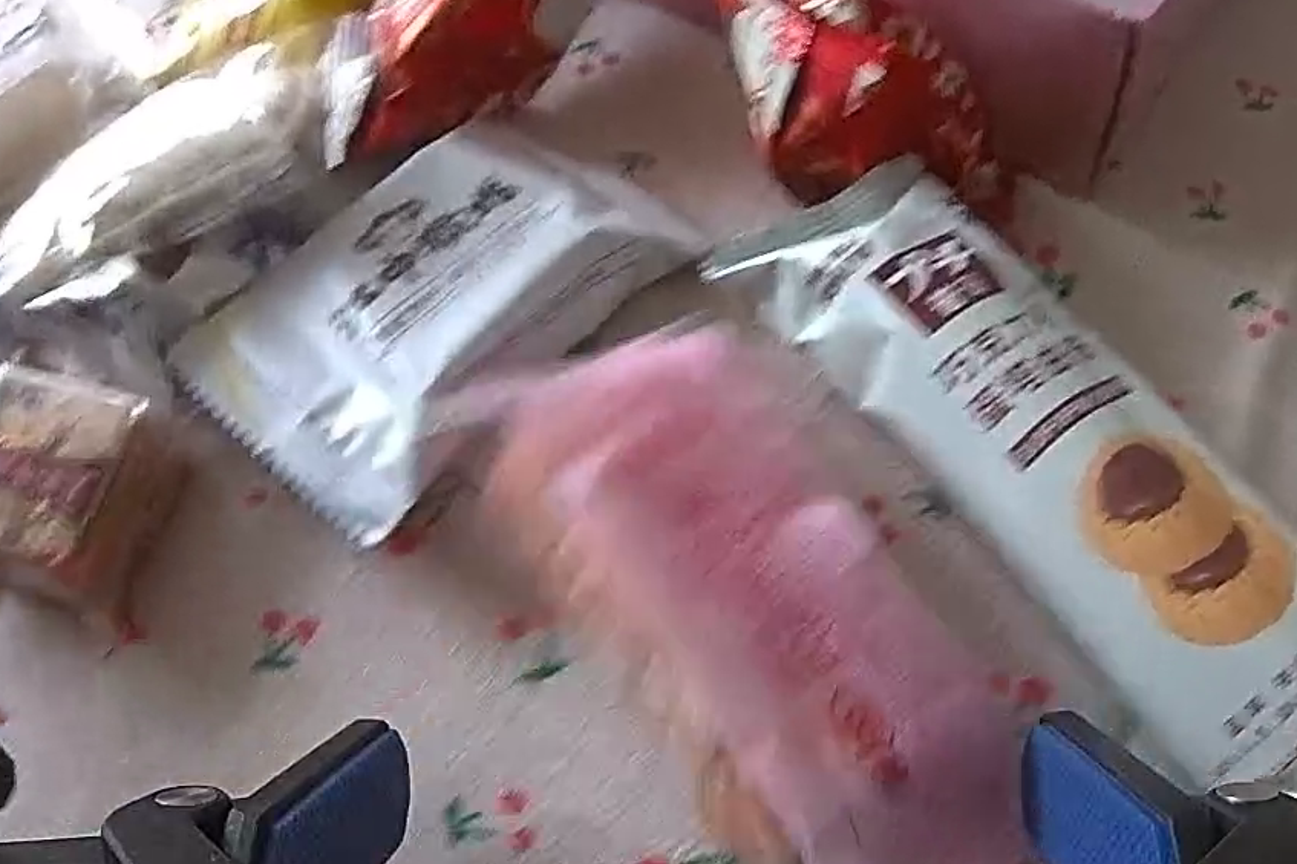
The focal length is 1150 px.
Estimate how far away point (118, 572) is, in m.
0.176
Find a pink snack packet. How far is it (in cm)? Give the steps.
Location: (847, 740)
Edge pixels: (661, 716), (890, 557)
Size in the image = √((890 - 661)² + (716 - 557)²) = 279 px
Physical size ≈ 3.3 cm
Depth = focal length · physical size / size in the image = 1150 · 3.3 / 279 = 13.6 cm
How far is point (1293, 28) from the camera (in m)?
0.241
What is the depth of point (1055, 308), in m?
0.171
